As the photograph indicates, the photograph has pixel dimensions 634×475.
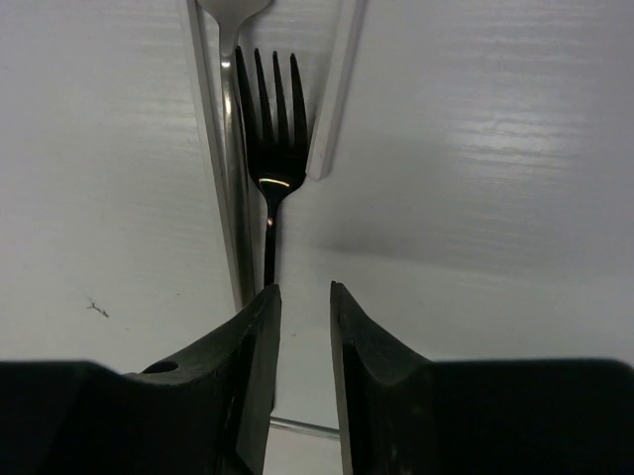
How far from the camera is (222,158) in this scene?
0.158m

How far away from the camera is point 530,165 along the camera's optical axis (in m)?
0.137

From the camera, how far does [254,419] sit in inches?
3.65

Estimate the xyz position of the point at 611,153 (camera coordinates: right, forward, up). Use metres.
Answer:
(0.098, 0.130, 0.029)

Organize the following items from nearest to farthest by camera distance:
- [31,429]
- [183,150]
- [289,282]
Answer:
[31,429]
[183,150]
[289,282]

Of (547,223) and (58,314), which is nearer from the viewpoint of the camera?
(547,223)

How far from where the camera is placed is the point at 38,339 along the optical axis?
0.257 m

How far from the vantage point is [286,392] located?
237mm

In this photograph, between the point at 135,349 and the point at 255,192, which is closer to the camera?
the point at 255,192

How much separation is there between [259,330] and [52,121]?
0.138m

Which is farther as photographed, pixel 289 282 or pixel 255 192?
pixel 289 282

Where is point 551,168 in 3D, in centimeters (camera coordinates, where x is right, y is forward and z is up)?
(8.1, 13.6, 2.5)

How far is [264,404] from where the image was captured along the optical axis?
4.31 inches

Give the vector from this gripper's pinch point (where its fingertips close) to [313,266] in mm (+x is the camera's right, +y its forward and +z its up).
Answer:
(3, 31, 7)

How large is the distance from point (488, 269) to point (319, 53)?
4.26 inches

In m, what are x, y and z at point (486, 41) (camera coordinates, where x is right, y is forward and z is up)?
(0.051, 0.119, 0.061)

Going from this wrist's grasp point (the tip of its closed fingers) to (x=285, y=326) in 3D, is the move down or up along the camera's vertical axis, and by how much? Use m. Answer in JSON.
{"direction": "down", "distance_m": 0.026}

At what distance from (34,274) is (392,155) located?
8.29 inches

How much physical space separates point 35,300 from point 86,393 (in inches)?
9.91

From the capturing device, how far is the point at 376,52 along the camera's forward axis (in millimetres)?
126

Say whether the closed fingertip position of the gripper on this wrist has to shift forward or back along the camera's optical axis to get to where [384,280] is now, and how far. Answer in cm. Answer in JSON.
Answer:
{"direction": "forward", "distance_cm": 2.7}

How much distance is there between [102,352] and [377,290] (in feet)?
0.617

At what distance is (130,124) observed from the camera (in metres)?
0.157

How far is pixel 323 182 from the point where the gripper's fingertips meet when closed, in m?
0.043

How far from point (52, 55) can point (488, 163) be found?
16.8 cm

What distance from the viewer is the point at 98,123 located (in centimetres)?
15.9

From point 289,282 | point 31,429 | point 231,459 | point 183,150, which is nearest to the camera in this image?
point 31,429
